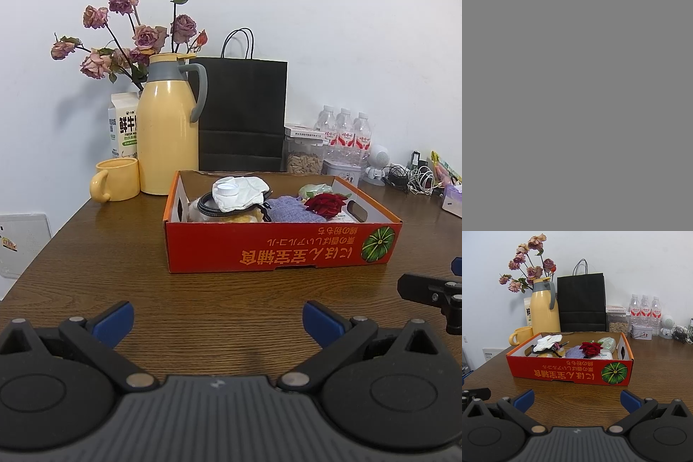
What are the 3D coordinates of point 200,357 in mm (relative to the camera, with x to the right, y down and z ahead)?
(-26, 110, 212)

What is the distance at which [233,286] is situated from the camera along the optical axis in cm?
30.2

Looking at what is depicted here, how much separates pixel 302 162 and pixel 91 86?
0.667 meters

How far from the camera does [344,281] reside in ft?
1.037

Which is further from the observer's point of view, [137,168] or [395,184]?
[395,184]

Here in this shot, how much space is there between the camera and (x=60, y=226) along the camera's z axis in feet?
2.762

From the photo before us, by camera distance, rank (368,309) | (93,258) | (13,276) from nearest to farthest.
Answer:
(368,309), (93,258), (13,276)

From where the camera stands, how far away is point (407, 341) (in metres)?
0.069

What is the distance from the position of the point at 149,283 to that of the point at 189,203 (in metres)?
0.233

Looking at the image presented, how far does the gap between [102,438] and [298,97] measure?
83.8 centimetres

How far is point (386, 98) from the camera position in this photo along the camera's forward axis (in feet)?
2.319

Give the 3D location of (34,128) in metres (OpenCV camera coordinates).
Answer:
(-0.662, -0.358, 0.669)

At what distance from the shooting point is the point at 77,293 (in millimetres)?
270

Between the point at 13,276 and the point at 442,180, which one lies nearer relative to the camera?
the point at 442,180

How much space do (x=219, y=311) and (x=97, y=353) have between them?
0.207m

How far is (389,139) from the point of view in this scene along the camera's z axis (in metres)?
0.774

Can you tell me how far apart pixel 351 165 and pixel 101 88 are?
0.775 meters

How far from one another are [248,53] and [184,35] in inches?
9.56

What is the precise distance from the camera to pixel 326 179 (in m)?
0.517

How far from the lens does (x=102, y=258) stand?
1.107 feet

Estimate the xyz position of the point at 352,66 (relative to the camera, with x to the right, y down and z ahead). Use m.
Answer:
(0.390, -0.520, 0.660)

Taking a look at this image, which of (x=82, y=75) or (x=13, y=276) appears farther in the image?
(x=13, y=276)

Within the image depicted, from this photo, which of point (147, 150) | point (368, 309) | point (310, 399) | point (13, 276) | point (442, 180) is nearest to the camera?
point (310, 399)
